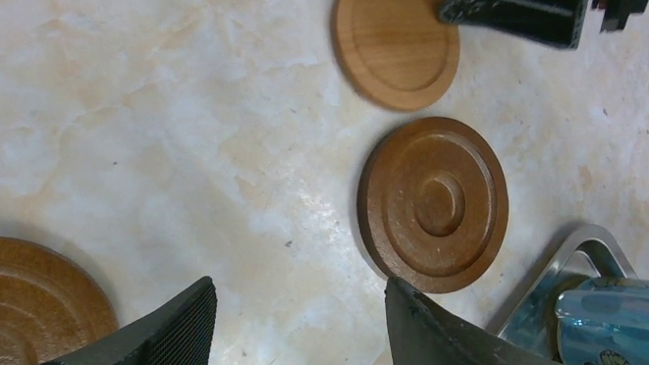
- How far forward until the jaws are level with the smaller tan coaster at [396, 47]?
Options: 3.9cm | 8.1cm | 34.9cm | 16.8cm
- 16.8cm
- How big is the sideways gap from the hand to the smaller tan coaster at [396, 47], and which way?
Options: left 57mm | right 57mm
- right 57mm
